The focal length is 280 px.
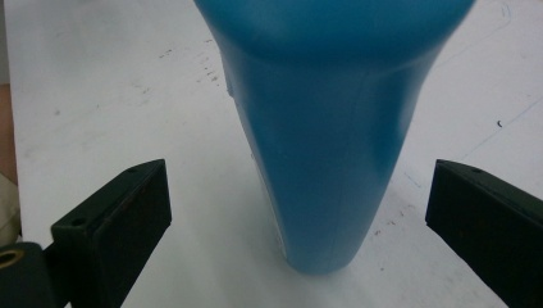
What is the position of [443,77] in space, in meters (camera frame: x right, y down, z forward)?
(0.152, -0.068, 0.243)

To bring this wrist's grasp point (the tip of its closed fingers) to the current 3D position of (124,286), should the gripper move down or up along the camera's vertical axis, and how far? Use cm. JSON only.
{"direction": "down", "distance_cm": 2.5}

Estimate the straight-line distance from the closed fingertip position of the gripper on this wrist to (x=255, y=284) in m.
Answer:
0.090

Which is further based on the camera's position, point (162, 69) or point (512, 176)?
point (162, 69)

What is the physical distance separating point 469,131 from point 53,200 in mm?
325

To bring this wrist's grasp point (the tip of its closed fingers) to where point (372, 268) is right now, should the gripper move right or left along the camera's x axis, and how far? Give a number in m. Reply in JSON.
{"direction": "right", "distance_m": 0.051}

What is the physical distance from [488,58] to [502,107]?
6.0cm

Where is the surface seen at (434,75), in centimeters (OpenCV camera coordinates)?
(14.6, -7.0, 24.5)

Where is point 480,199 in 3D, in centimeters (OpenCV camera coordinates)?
(5.6, 1.2, 7.3)

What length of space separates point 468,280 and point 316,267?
90mm

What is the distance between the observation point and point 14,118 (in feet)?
0.890

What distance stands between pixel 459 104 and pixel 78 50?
400 mm

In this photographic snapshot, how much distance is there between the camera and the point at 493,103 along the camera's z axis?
221mm

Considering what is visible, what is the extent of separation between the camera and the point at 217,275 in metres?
0.172

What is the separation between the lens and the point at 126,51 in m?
0.311

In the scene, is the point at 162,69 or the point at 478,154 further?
the point at 162,69

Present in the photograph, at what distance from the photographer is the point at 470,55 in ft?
0.832

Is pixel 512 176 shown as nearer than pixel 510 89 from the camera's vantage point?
Yes

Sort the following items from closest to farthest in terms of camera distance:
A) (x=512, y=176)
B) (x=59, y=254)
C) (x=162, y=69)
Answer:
(x=59, y=254), (x=512, y=176), (x=162, y=69)

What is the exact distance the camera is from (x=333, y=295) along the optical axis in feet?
0.522

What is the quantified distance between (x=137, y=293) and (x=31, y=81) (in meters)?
0.277

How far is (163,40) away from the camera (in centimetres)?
31.6

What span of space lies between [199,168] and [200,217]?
40mm

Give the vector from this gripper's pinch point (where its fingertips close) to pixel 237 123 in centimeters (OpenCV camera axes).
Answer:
(-3.7, -3.4, 12.4)

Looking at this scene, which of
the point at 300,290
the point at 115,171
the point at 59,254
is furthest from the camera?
the point at 115,171

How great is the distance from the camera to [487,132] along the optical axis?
0.680ft

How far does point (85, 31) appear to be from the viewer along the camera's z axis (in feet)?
1.136
